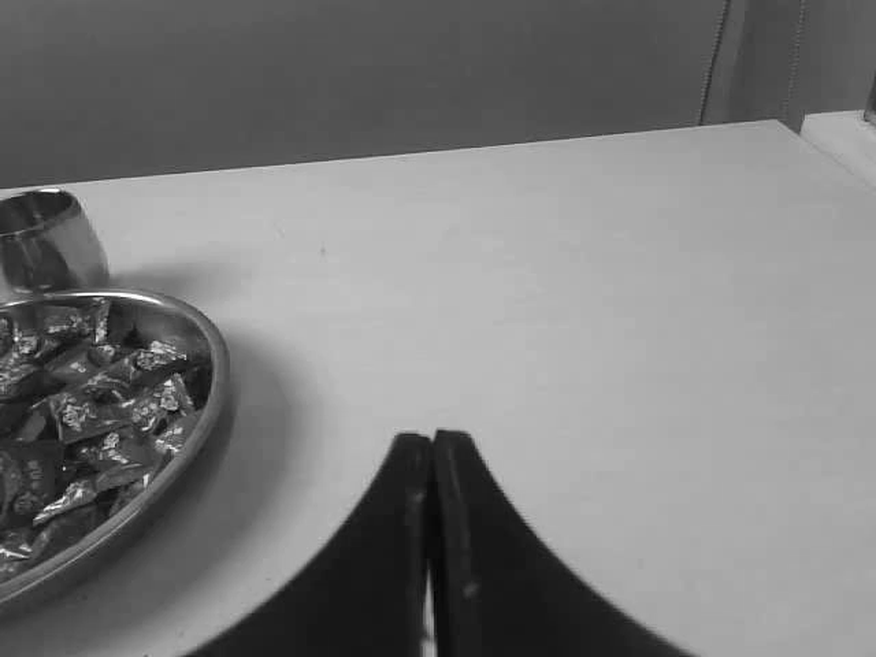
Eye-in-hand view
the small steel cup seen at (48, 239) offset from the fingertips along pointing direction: 32 cm.
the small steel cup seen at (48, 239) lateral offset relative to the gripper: 24 cm left.
